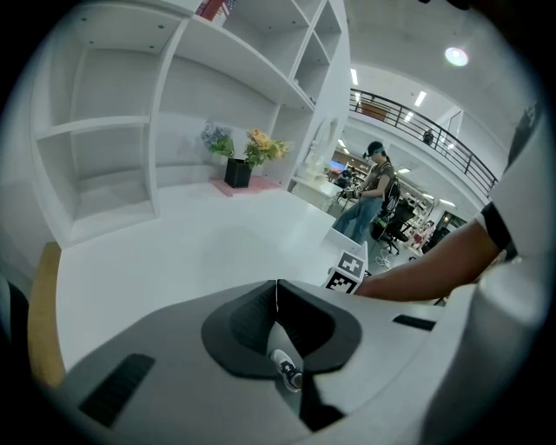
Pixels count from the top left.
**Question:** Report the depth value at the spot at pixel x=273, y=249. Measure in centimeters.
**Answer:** 35.4

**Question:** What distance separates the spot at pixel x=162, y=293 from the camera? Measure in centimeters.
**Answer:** 16.4

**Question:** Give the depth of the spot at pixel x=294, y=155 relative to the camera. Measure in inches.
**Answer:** 29.7

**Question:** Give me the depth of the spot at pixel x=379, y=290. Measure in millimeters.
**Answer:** 213

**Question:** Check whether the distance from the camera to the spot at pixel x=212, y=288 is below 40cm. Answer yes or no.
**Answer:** Yes

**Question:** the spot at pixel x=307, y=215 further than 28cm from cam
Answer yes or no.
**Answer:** Yes

